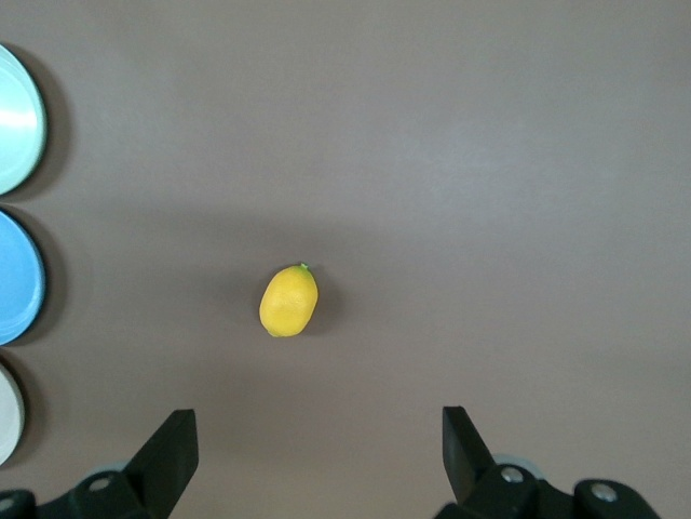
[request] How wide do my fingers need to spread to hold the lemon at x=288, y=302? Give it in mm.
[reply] Roughly 59 mm.
